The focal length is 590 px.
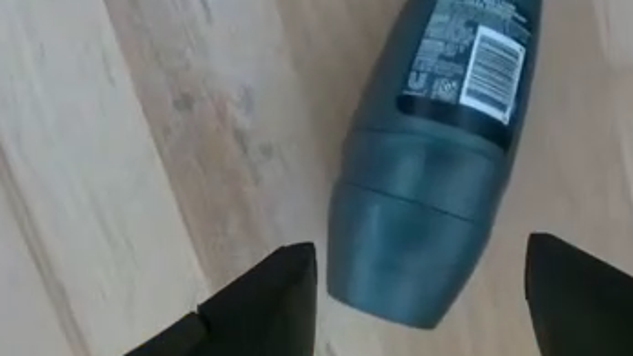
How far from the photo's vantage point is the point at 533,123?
18.1 cm

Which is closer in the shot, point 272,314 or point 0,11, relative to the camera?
point 272,314

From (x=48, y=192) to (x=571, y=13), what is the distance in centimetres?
16.7

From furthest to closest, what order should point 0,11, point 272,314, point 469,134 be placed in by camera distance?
point 0,11 > point 469,134 > point 272,314

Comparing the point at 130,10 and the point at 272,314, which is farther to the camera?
the point at 130,10

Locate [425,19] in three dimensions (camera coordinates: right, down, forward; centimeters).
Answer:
(2.8, -4.0, 14.6)

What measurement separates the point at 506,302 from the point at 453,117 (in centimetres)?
8.3

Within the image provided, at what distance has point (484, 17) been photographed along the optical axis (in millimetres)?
145

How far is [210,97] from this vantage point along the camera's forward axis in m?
0.18

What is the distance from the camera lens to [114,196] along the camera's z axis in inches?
7.18

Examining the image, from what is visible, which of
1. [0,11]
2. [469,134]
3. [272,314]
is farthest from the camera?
[0,11]

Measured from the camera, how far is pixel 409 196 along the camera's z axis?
140 mm

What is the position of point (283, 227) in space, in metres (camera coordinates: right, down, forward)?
(-0.010, 0.015, 0.186)

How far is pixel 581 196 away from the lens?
187mm

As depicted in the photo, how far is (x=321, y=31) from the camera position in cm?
17.3

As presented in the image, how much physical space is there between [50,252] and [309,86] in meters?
0.09

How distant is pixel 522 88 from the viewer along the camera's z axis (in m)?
0.15

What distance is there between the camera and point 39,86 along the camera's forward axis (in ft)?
0.57

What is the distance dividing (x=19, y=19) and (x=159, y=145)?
52 millimetres

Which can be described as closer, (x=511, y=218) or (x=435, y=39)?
(x=435, y=39)

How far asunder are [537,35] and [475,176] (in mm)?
45

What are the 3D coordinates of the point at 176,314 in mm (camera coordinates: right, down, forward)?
(-44, 43, 192)

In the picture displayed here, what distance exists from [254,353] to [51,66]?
135mm
